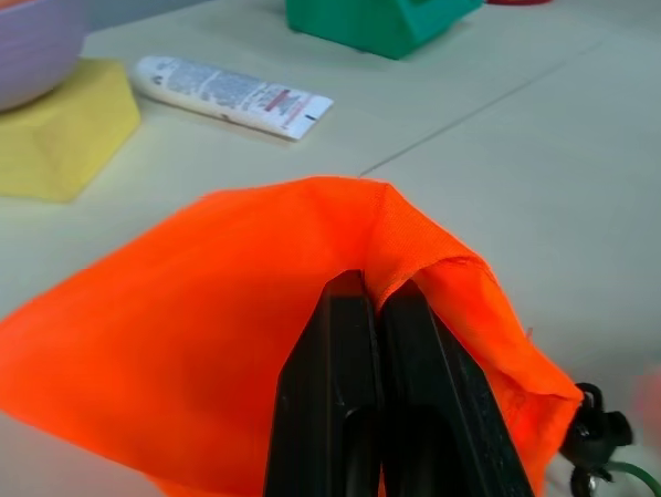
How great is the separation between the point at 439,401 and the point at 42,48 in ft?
0.86

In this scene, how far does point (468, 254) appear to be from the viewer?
88 mm

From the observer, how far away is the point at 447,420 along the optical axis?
0.06 metres

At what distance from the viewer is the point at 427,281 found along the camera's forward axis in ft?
0.29

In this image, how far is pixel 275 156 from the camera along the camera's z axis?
29.6cm

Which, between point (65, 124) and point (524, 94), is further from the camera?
point (524, 94)

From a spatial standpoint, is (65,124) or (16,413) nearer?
(16,413)

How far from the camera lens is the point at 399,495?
0.06 meters

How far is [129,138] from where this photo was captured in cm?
31.7

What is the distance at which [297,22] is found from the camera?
446 mm

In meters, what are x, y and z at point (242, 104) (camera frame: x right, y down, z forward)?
(-0.064, -0.105, 0.319)

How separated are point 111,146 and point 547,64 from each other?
37.3 cm

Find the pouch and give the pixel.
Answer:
[193,308]

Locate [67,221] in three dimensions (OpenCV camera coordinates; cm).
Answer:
(-15.3, -1.6, 25.1)

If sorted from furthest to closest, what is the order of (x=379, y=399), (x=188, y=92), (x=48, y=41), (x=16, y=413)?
(x=188, y=92) → (x=48, y=41) → (x=16, y=413) → (x=379, y=399)

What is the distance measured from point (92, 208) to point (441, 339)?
0.25 metres

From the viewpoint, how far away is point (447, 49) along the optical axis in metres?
0.42

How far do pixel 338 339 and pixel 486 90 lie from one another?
13.73 inches
